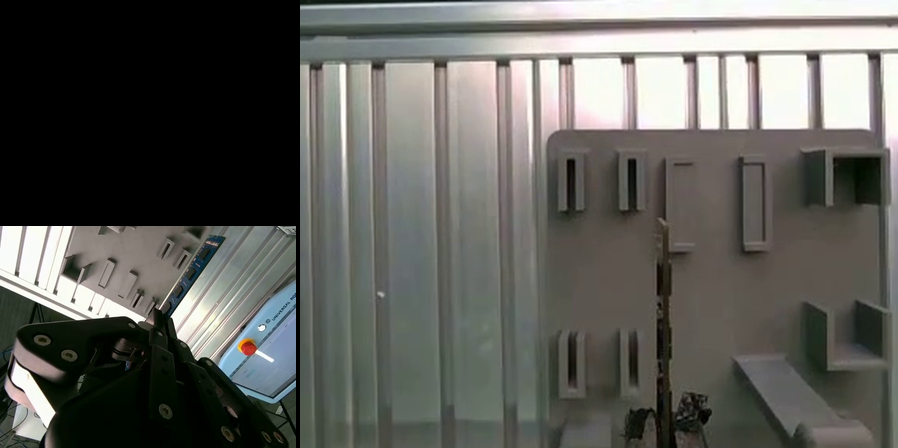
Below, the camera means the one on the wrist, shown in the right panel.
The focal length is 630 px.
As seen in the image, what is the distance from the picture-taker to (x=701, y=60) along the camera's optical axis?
0.390 m

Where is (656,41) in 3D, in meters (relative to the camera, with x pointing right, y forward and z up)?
(0.036, 0.389, 0.116)

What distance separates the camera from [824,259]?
0.389 m

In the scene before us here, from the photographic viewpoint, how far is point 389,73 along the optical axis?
394 mm

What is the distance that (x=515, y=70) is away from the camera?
39.3 centimetres

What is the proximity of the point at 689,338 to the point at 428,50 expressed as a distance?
0.243m

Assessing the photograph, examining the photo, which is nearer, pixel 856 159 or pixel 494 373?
pixel 856 159

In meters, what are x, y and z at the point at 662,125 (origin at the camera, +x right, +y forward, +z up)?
(0.040, 0.391, 0.063)

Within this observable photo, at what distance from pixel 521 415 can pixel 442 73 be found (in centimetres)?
22.2

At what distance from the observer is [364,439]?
409 mm

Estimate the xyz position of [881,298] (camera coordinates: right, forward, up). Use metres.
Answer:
(0.179, 0.392, -0.047)

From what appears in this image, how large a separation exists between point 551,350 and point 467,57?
0.191 m

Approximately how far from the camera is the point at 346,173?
0.398m

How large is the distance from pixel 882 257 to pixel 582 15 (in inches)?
9.62

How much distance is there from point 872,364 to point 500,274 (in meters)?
0.226

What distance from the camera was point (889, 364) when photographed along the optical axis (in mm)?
354

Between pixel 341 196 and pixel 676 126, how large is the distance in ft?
0.704

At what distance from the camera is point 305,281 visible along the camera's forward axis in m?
0.400

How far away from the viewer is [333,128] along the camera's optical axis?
395 millimetres
